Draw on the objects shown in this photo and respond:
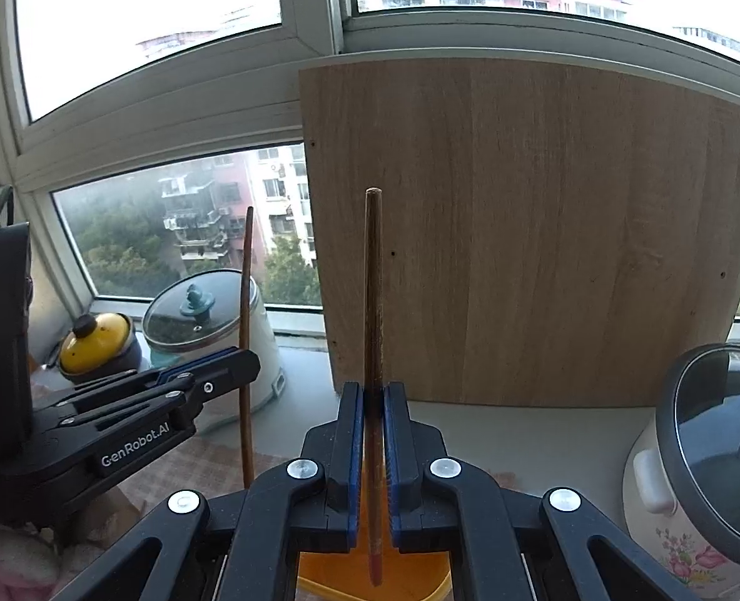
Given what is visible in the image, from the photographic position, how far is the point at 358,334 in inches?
18.70

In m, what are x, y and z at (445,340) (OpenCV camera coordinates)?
(0.089, 0.048, 0.450)

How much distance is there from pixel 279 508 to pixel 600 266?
1.336 feet

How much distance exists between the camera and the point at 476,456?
16.68 inches

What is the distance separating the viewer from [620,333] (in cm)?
39.0

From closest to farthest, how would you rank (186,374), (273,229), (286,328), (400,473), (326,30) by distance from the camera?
(400,473)
(186,374)
(326,30)
(273,229)
(286,328)

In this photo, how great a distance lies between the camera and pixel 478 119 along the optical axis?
1.076ft

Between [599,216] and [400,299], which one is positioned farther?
[400,299]

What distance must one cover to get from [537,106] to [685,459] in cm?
34.4

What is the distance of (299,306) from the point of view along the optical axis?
0.655 meters

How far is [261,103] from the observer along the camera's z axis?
1.272ft

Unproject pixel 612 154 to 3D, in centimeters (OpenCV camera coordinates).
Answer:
(24.1, -14.4, 30.7)

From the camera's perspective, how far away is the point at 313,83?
34.6 cm

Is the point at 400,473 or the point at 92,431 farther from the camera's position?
the point at 92,431

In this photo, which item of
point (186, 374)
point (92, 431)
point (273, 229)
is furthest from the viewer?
point (273, 229)

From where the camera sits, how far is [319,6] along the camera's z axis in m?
0.319

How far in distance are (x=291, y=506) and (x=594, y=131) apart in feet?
1.279

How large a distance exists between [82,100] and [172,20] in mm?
208

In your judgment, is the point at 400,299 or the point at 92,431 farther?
the point at 400,299

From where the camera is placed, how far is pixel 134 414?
0.403 ft

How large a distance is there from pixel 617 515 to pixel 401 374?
328 millimetres

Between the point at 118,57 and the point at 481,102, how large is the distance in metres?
0.526

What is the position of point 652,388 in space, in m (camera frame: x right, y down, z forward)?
(0.385, 0.122, 0.412)
